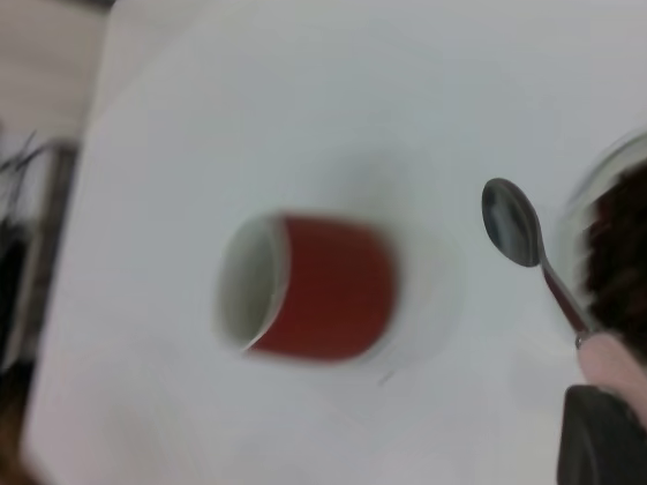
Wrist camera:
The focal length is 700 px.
Query: Not the length, the width: how wide is the red cup at (306, 291)?
Result: 0.109 m
Query: Say the depth of the red cup at (306, 291).
Result: 0.392 m
